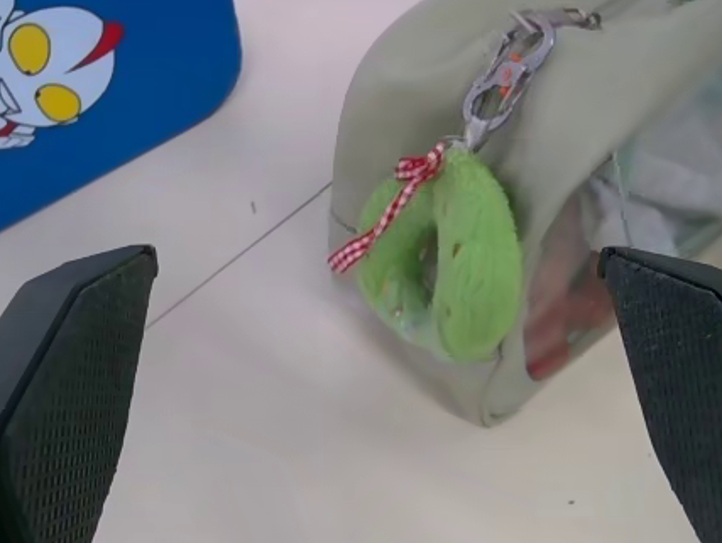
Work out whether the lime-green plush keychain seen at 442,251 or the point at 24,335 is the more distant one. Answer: The lime-green plush keychain seen at 442,251.
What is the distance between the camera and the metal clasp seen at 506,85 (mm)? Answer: 170 mm.
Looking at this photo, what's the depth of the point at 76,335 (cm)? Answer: 7.2 cm.
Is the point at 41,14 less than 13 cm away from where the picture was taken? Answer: No.
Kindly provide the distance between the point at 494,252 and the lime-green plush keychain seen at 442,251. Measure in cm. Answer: 1.6 cm.
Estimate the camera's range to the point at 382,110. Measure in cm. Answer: 19.4 cm.
